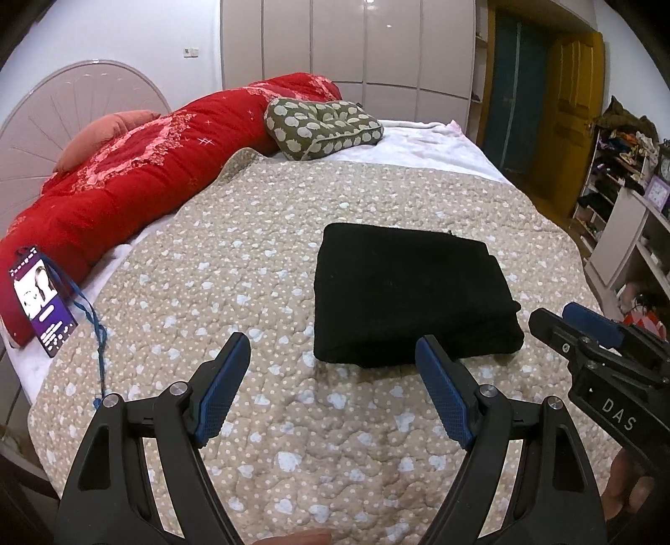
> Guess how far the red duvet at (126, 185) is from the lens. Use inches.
13.5
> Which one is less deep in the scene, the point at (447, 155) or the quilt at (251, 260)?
quilt at (251, 260)
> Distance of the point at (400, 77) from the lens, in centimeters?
150.0
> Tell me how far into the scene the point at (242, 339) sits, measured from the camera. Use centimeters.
10.9
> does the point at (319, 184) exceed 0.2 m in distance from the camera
yes
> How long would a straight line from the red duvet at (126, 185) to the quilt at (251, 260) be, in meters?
0.312
